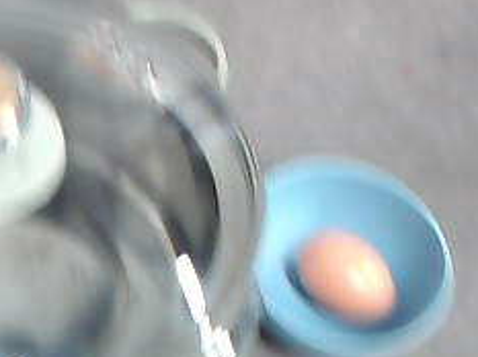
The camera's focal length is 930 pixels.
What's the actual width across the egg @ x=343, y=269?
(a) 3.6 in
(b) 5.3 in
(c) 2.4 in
(c) 2.4 in
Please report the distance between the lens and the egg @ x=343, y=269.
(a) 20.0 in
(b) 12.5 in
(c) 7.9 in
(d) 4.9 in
(a) 20.0 in
